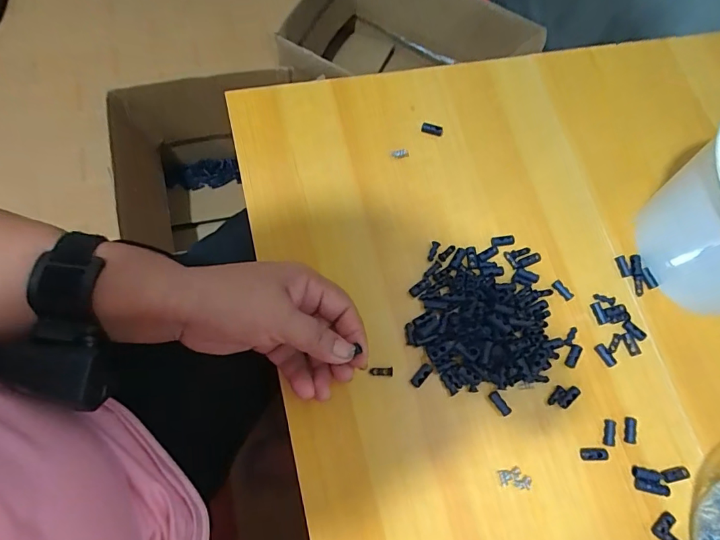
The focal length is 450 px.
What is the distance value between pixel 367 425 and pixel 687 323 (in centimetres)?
27.6

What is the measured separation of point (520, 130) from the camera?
41.0 cm

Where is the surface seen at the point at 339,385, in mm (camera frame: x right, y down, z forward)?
(-15, 83, 327)

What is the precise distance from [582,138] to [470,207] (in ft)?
0.434

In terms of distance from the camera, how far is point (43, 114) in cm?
99.8

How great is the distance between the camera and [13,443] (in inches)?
9.45

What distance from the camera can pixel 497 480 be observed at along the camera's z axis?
0.321m

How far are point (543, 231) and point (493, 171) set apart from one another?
6.7cm

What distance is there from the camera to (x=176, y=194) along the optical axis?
0.871 meters

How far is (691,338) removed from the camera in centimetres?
36.8

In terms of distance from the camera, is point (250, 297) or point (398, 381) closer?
point (250, 297)

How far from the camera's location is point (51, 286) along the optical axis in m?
0.265

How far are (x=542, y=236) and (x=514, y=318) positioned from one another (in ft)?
0.268

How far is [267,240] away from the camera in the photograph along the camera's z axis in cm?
38.8

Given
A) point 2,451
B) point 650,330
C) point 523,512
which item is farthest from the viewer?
point 650,330

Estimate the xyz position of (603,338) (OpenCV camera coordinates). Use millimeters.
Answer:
(194, 55, 360)

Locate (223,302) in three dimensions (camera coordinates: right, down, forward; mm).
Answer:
(-81, 19, 268)

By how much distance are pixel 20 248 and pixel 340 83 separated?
28.2 cm

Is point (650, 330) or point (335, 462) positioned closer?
point (335, 462)

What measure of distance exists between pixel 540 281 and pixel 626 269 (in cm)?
7.9

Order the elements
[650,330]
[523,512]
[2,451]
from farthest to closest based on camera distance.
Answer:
[650,330] → [523,512] → [2,451]

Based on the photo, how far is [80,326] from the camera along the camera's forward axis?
266 millimetres
